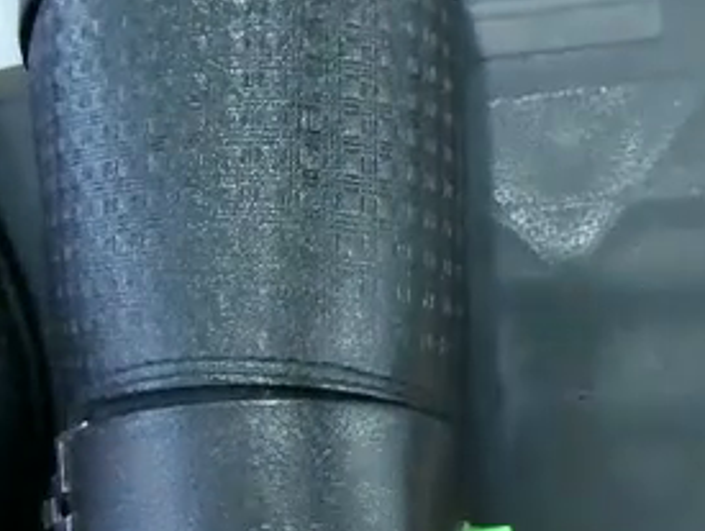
**Question:** Camera-to-spot at <321, 201> range?
[A] 4.8 in
[B] 8.1 in
**Answer:** [A] 4.8 in

**Question:** how far away is the spot at <355, 470> from the camera in this shot
[A] 2.1 in
[B] 4.5 in
**Answer:** [B] 4.5 in

**Question:** Depth of the spot at <665, 116> from the viewer?
[A] 8.8 in
[B] 16.6 in
**Answer:** [A] 8.8 in

